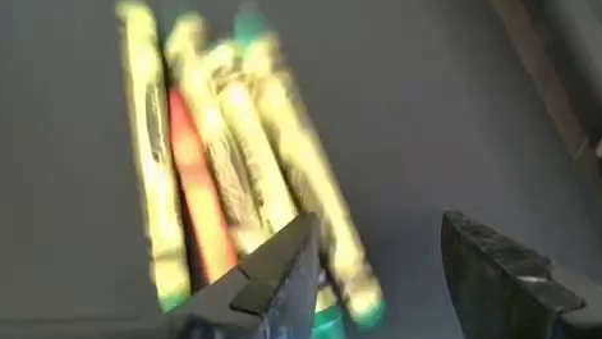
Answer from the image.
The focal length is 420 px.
Please give distance of the point at (x=55, y=12) from the point at (x=13, y=123). Give it in centimeters. Digits only. 3.6
I'd like the distance from the camera to the point at (x=88, y=122). Give it in centimeters. Digits only. 12.9
Checking: how far is the point at (x=13, y=123) from my camera right now, in centimeters? Digits only. 13.0
I'd like the distance from the camera to the point at (x=514, y=62). Give it in centimeters. Digits only. 12.4
The point at (x=253, y=207) — depth, in centimeters? Digits only. 11.7
In the actual world, the point at (x=88, y=122) is how far from the point at (x=514, y=62), in centimeters? Digits only. 13.2
